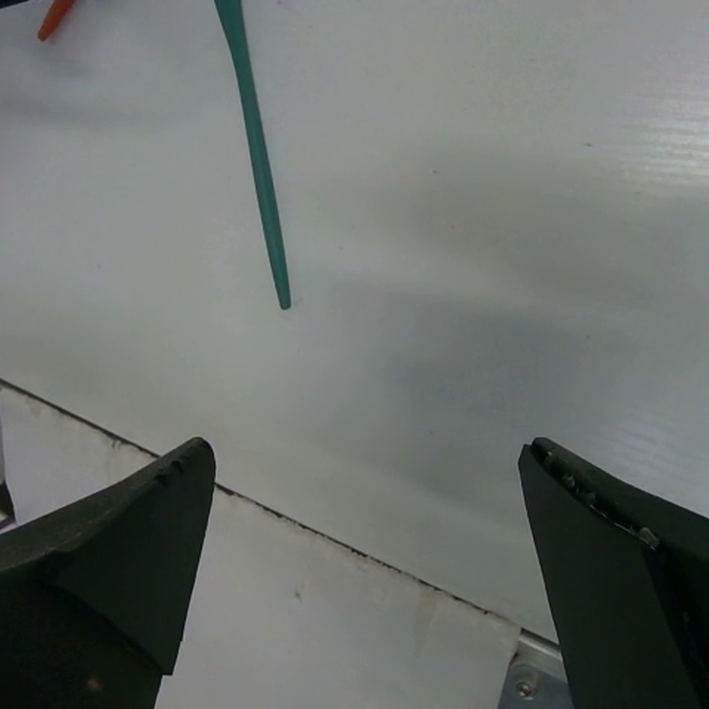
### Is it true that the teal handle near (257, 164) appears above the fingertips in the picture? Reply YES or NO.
YES

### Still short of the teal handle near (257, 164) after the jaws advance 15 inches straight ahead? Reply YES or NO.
NO

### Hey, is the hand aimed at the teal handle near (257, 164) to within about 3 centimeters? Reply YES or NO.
NO

